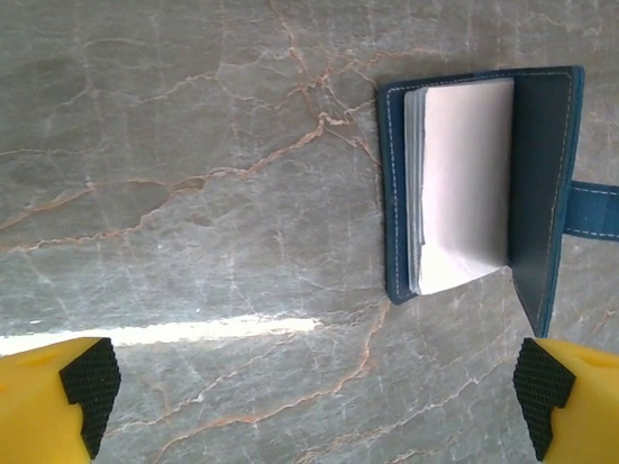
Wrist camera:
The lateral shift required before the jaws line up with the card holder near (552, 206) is 9.5 centimeters to the right.
